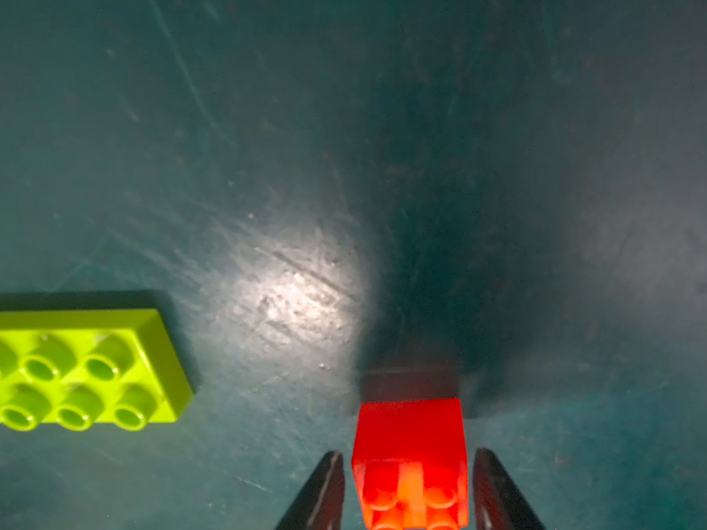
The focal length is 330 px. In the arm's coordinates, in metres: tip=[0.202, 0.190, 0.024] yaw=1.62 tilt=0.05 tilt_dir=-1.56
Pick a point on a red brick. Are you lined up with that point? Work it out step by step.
Red brick: at (409, 429)
Spot straight below the gripper: (400, 474)
Gap right in the image ~ 0.003 m
Gap up in the image ~ 0.011 m
Image right, in the arm's axes = (cos(yaw), sin(yaw)) = (cos(1.62), sin(1.62)) = (-0.049, 0.999)
Image up, in the arm's axes = (-sin(yaw), cos(yaw)) = (-0.999, -0.049)
Move = gap right * image right + gap up * image up = 0.003 * (-0.049, 0.999) + 0.011 * (-0.999, -0.049) = (-0.011, 0.002) m
New position = tip + move = (0.202, 0.190) + (-0.011, 0.002) = (0.191, 0.192) m
Distance to move = sqrt((-0.011)**2 + 0.002**2) = 0.011 m
Lined up (within 0.02 m)? 0.011 < 0.02, so yes
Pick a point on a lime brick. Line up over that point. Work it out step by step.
Lime brick: at (52, 368)
Spot straight below the gripper: (400, 474)
Gap right in the image ~ -0.090 m
Gap up in the image ~ 0.032 m
Image right, in the arm's axes = (cos(yaw), sin(yaw)) = (cos(1.62), sin(1.62)) = (-0.049, 0.999)
Image up, in the arm's axes = (-sin(yaw), cos(yaw)) = (-0.999, -0.049)
Move = gap right * image right + gap up * image up = -0.090 * (-0.049, 0.999) + 0.032 * (-0.999, -0.049) = (-0.028, -0.091) m
New position = tip + move = (0.202, 0.190) + (-0.028, -0.091) = (0.174, 0.099) m
Distance to move = sqrt((-0.028)**2 + (-0.091)**2) = 0.095 m
Lined up to begin with (within 0.02 m)? 0.095 >= 0.02, so no
